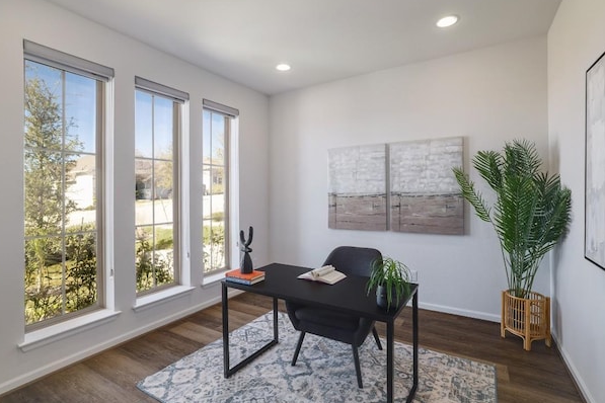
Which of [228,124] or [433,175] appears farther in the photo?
[228,124]

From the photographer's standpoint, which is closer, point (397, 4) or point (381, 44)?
point (397, 4)

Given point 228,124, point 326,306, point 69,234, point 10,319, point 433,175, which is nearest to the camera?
point 326,306

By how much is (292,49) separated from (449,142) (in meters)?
1.87

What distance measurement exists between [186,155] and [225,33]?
1.29 m

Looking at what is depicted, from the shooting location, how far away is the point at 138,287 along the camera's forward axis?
2.99 meters

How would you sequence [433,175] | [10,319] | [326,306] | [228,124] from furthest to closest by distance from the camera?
[228,124], [433,175], [10,319], [326,306]

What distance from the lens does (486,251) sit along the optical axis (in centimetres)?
297

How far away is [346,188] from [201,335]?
7.41ft

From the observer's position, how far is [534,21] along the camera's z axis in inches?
97.4

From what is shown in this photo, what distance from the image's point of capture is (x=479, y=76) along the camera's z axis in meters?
2.99

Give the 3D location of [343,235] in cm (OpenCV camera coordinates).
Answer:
(52, 44, 383)

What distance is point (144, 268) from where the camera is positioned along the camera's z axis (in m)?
3.05

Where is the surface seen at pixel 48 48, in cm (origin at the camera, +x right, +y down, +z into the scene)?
(-188, -113, 227)

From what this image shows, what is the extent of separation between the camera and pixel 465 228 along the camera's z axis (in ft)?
10.0

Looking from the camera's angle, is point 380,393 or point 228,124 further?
point 228,124

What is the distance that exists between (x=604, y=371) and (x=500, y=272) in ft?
4.61

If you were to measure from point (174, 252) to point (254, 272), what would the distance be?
1.56 m

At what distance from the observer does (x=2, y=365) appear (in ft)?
6.74

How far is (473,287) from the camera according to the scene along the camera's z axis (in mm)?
3043

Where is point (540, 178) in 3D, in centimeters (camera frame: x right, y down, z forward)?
(207, -20, 254)

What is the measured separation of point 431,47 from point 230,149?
2.60 metres

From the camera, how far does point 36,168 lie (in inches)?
91.6
